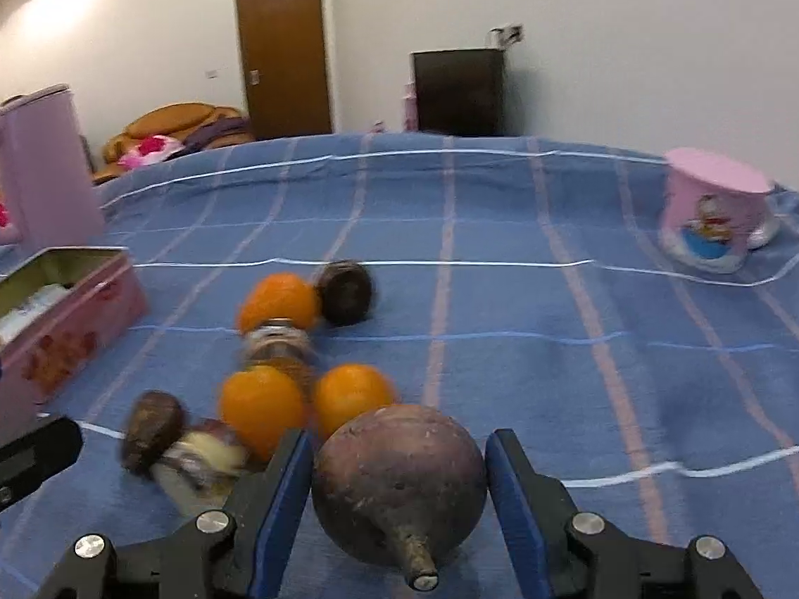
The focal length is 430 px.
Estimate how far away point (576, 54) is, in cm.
114.5
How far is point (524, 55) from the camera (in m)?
1.398
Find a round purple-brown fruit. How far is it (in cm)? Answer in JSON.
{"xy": [400, 475], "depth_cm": 10.1}
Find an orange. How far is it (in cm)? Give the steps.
Pixel: (350, 389)
Edge pixels: (314, 411), (383, 375)
Apparent size = √((383 - 314)² + (411 - 375)²) = 78 px
Real size ≈ 3.1 cm
Distance from the camera = focal length × real size / apparent size = 430 × 3.1 / 78 = 17.1 cm
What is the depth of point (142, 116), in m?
3.204
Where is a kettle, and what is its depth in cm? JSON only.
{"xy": [53, 208], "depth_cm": 40.0}
